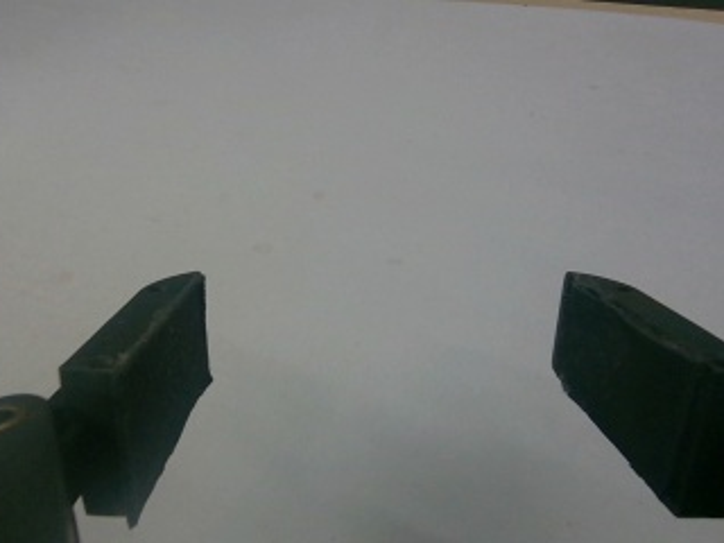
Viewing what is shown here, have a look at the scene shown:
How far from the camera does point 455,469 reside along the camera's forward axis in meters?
0.138

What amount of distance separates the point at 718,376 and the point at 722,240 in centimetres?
17.1

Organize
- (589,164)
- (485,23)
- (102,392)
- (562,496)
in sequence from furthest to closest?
(485,23) > (589,164) > (562,496) > (102,392)

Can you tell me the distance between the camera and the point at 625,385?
8.0 cm

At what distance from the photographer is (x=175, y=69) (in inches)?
13.84

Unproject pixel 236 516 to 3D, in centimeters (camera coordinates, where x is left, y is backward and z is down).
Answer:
(3.4, -12.9, 6.5)

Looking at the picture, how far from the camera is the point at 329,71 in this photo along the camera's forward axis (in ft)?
1.132

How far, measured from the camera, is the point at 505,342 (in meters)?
0.169

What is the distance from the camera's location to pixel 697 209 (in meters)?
0.219

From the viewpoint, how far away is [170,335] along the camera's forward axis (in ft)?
0.252

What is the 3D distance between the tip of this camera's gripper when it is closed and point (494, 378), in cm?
6.7

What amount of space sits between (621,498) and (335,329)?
0.317 feet

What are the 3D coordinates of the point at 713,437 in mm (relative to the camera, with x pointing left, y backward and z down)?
(-47, -68, 22)

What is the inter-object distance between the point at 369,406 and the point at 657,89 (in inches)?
10.81

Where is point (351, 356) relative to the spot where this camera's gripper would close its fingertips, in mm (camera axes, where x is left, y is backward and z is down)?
(6, -53, 22)

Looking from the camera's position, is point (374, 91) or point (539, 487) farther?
point (374, 91)

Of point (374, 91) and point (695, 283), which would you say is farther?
point (374, 91)

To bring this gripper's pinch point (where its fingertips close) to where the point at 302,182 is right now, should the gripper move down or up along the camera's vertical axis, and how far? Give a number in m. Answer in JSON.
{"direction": "up", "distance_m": 0.051}

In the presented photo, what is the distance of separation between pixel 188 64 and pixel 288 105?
10.7 centimetres

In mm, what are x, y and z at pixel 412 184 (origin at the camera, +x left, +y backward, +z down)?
(-24, -242, -43)

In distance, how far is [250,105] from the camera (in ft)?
1.015

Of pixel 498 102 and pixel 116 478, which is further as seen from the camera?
pixel 498 102

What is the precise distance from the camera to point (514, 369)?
0.161 metres

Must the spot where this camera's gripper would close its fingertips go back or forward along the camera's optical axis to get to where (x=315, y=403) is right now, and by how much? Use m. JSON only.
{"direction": "forward", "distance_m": 0.041}

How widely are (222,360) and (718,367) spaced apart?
0.137 meters

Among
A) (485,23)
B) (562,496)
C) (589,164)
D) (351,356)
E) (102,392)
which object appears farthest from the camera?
(485,23)

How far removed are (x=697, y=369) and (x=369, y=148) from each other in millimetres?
222
